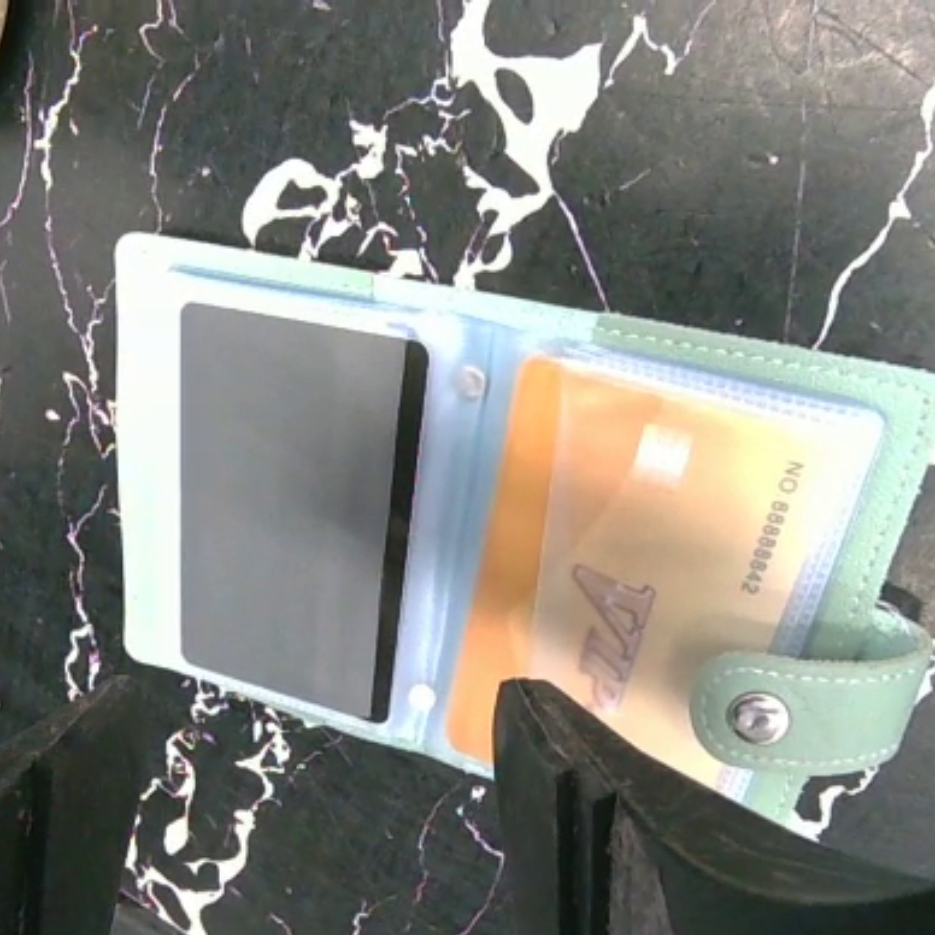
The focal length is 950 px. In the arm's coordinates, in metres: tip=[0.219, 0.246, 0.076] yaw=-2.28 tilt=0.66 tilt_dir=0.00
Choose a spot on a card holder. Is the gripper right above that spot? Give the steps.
Card holder: at (408, 495)
Where the gripper would land: (440, 582)
Offset right in the picture ≈ -0.008 m
Offset up in the picture ≈ 0.018 m
Picture right, in the arm's axes = (cos(yaw), sin(yaw)) = (cos(-2.28), sin(-2.28)) = (-0.651, -0.759)
Picture up, in the arm's axes = (-sin(yaw), cos(yaw)) = (0.759, -0.651)
Move = offset right × picture right + offset up × picture up = -0.008 × (-0.651, -0.759) + 0.018 × (0.759, -0.651) = (0.019, -0.006) m
Target = tip + move = (0.219, 0.246) + (0.019, -0.006) = (0.238, 0.240) m
Distance to move = √(0.019² + (-0.006)²) = 0.01992 m
Lined up (within 0.02 m)? 0.01992 < 0.02, so yes
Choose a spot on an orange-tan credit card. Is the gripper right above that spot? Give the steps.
Orange-tan credit card: at (654, 528)
Where the gripper would land: (440, 582)
Offset right in the picture ≈ 0.040 m
Offset up in the picture ≈ 0.019 m
Picture right, in the arm's axes = (cos(yaw), sin(yaw)) = (cos(-2.28), sin(-2.28)) = (-0.651, -0.759)
Picture up, in the arm's axes = (-sin(yaw), cos(yaw)) = (0.759, -0.651)
Move = offset right × picture right + offset up × picture up = 0.040 × (-0.651, -0.759) + 0.019 × (0.759, -0.651) = (-0.012, -0.043) m
Target = tip + move = (0.219, 0.246) + (-0.012, -0.043) = (0.207, 0.203) m
Distance to move = √((-0.012)² + (-0.043)²) = 0.045 m
Lined up (within 0.02 m)? 0.045 ≥ 0.02, so no
